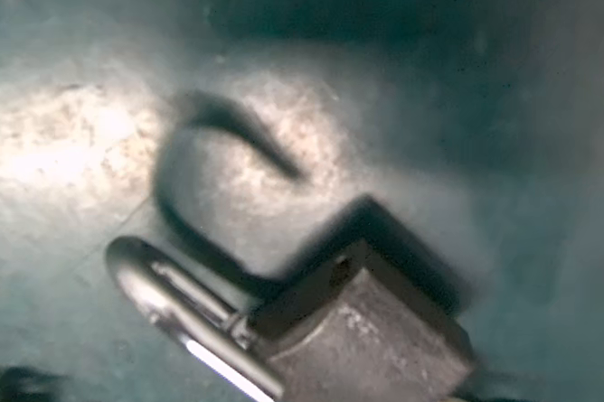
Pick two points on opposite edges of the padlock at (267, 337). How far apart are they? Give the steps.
Physical size ≈ 2.7 cm
Edge pixels: (231, 383), (335, 253)
Apparent size = sqrt((335 - 231)^2 + (383 - 253)^2) = 166 px
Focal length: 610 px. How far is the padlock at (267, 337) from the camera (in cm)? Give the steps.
Distance = focal length * physical size / apparent size = 610 * 2.7 / 166 = 9.9 cm
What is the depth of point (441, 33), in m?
0.087
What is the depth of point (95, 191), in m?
0.099
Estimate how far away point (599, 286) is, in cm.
10.9
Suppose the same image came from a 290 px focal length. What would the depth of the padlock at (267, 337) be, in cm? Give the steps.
Distance = focal length * physical size / apparent size = 290 * 2.7 / 166 = 4.7 cm
